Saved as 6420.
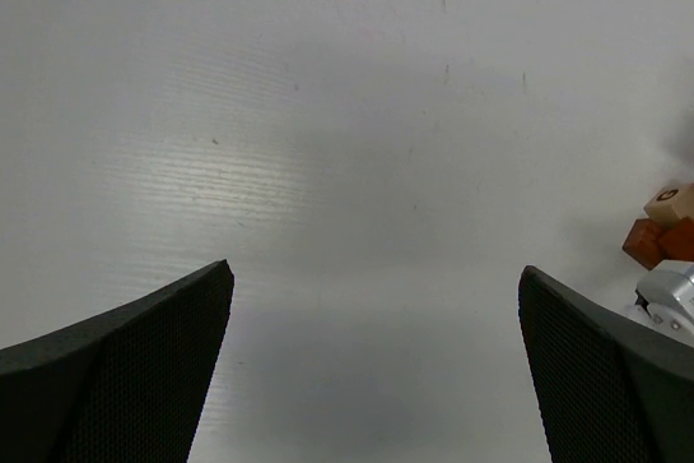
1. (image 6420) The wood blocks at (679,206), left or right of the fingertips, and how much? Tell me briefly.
About 22.5cm to the right, I think.
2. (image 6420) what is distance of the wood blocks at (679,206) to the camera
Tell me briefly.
38.1cm from the camera.
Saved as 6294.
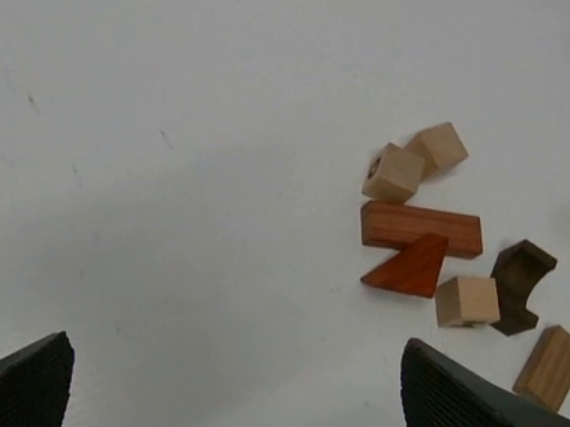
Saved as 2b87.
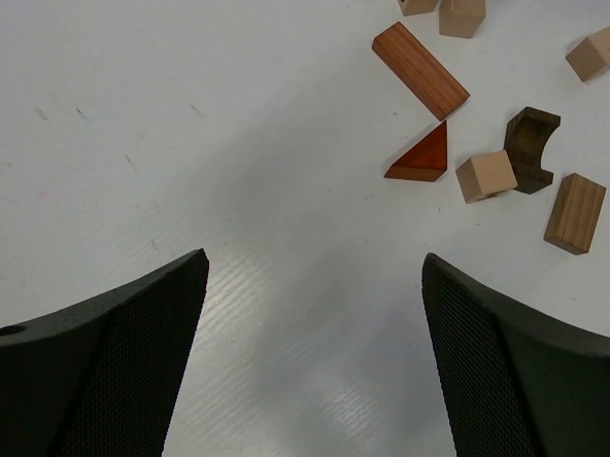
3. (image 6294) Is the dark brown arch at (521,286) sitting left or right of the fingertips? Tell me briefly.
Right!
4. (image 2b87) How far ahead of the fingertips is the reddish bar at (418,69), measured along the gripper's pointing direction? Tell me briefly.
About 22.2cm along the axis.
